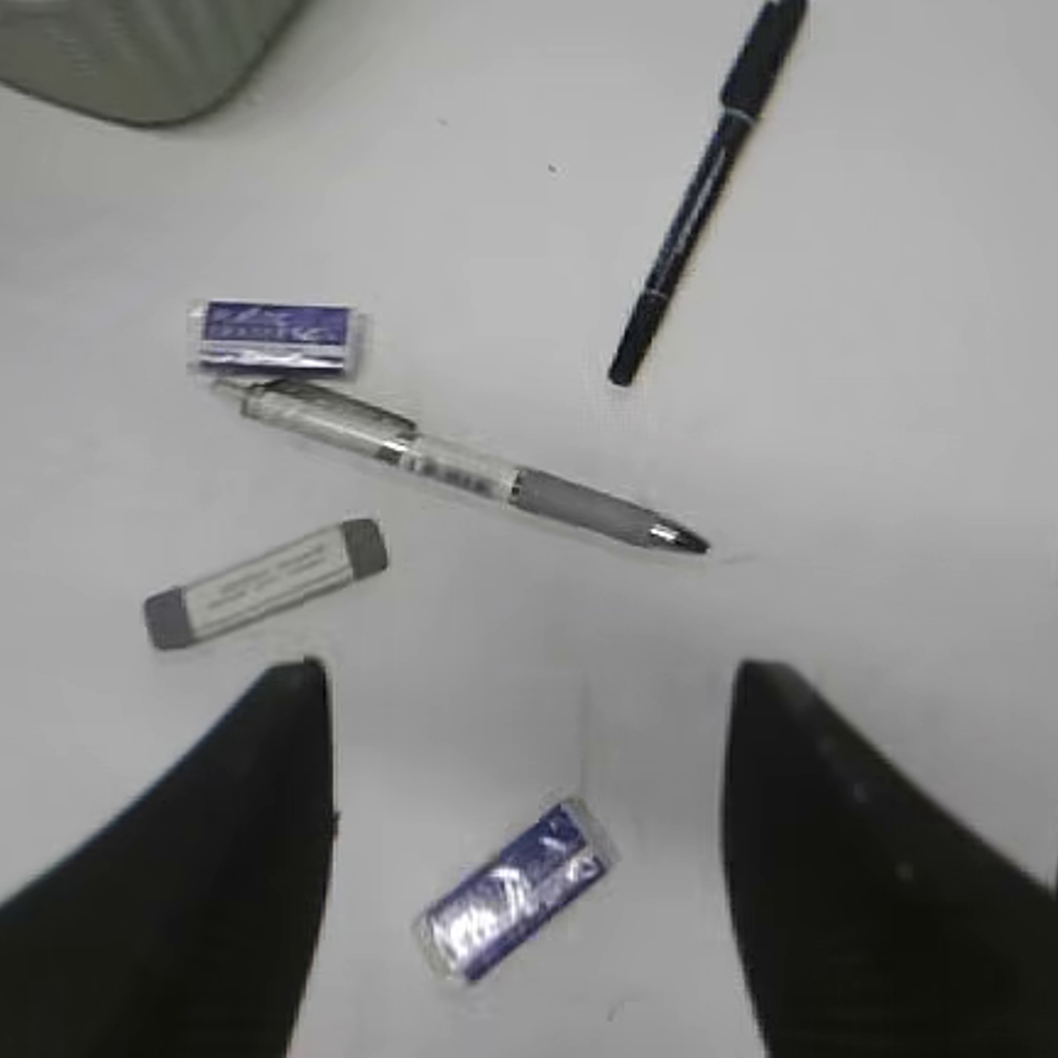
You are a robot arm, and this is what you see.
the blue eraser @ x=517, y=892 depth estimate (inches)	12.0
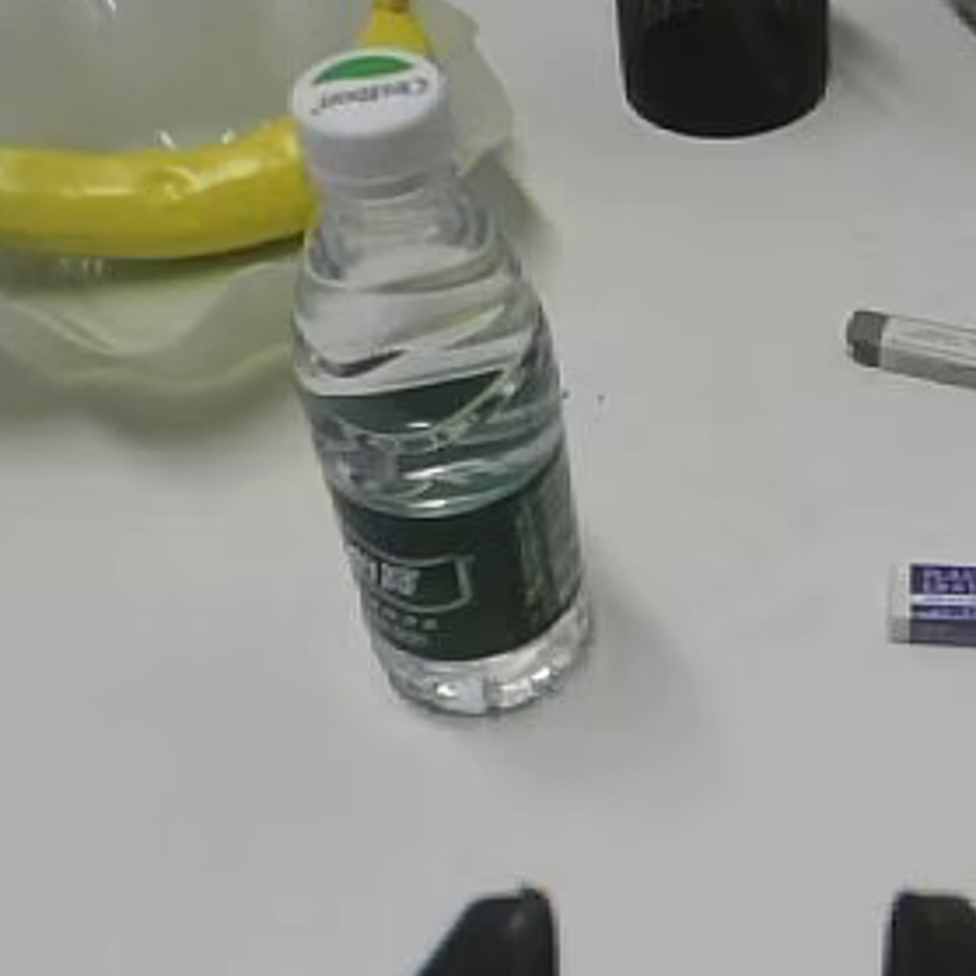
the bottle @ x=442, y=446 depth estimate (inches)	14.3
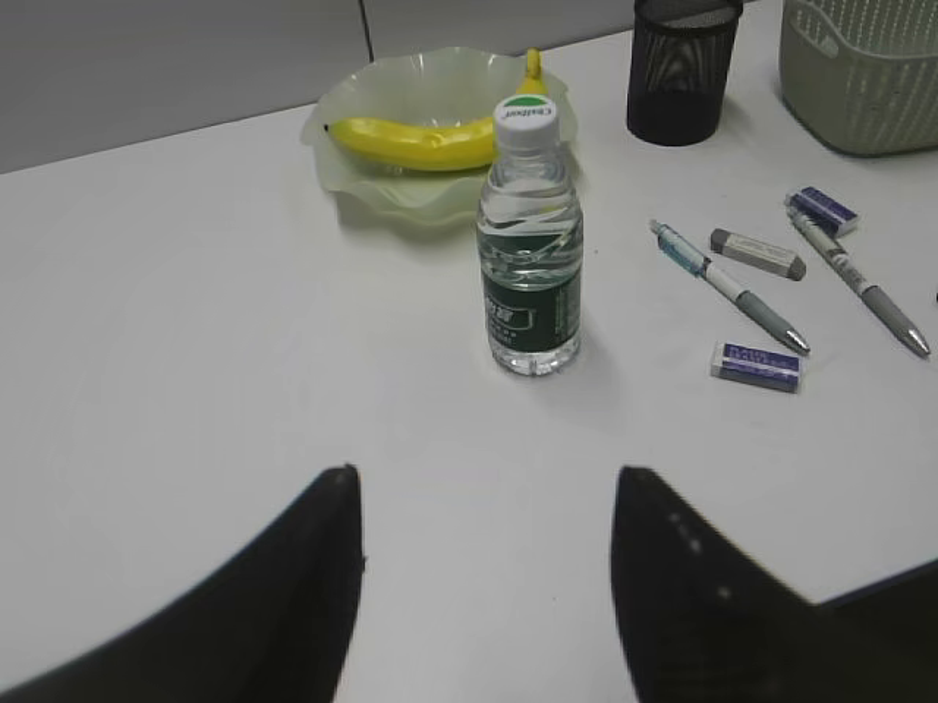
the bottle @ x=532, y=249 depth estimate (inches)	14.1
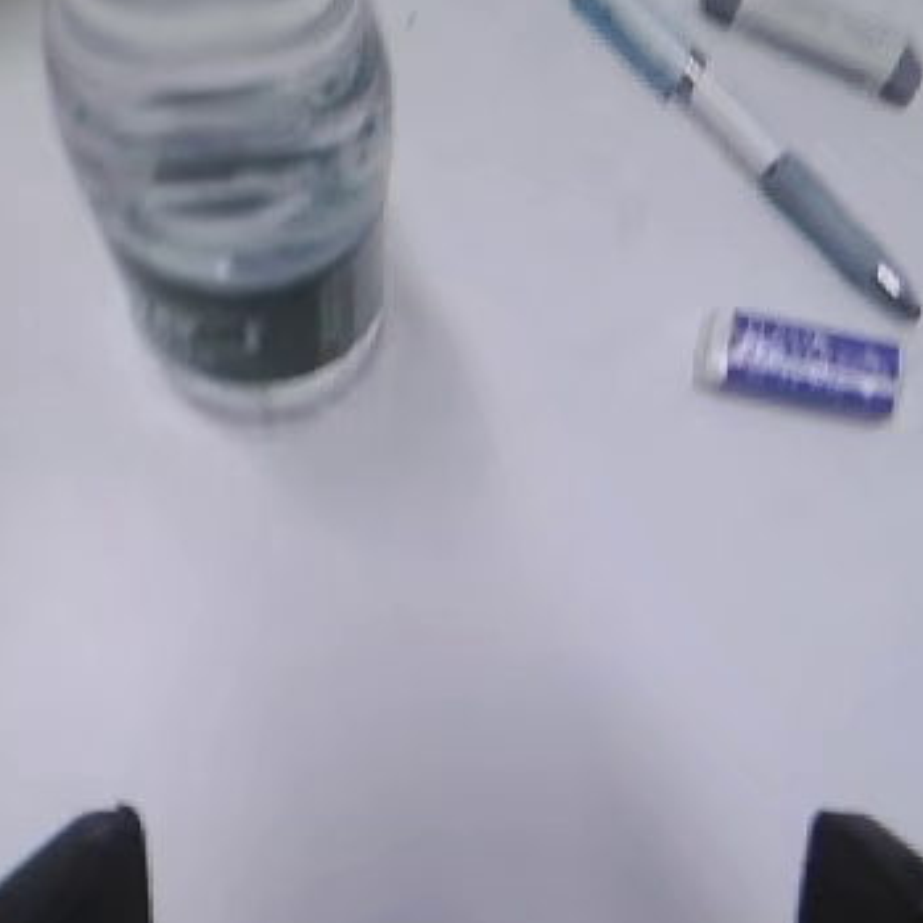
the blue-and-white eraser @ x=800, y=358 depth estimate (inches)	12.8
